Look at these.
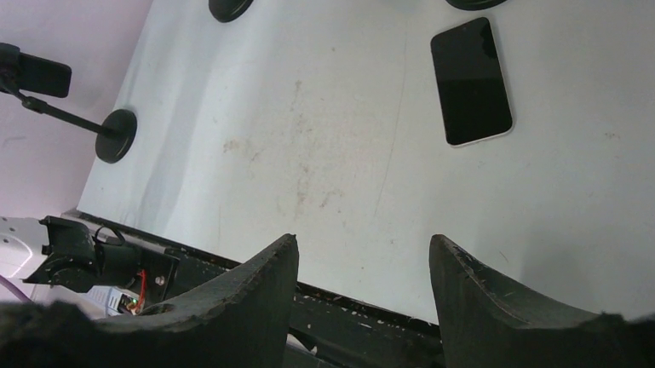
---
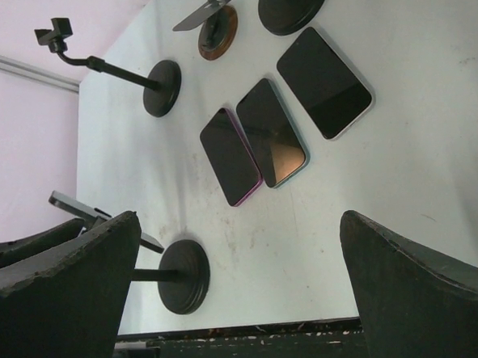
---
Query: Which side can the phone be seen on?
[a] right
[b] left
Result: a
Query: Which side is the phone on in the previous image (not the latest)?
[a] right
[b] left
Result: a
